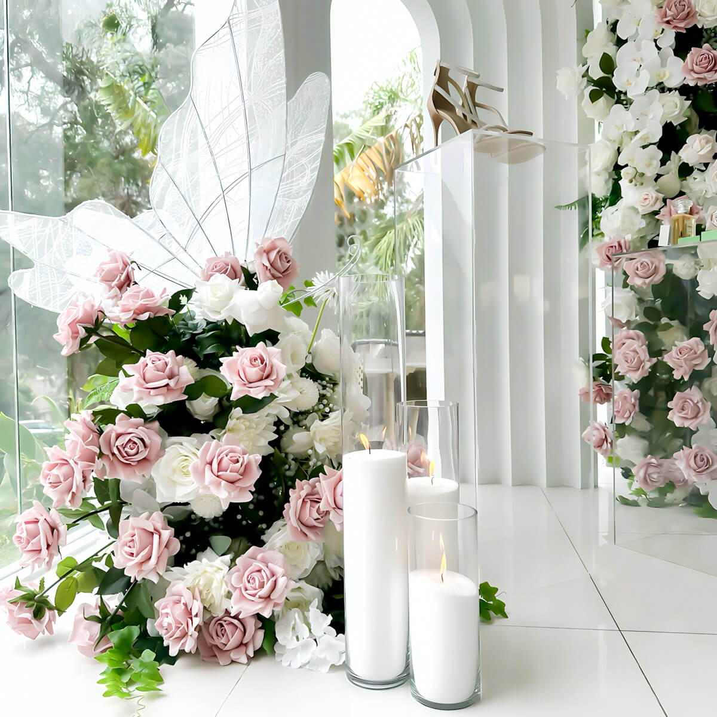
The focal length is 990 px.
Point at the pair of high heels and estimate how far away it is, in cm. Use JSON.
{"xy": [470, 119], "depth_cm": 202.4}
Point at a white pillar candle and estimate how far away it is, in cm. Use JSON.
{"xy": [375, 563], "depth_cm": 144.0}
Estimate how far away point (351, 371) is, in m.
1.487
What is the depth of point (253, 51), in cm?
175.3
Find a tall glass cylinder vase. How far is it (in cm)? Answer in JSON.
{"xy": [373, 481], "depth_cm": 143.6}
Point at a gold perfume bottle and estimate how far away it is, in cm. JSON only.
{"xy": [682, 221], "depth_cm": 213.2}
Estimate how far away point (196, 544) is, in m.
1.612
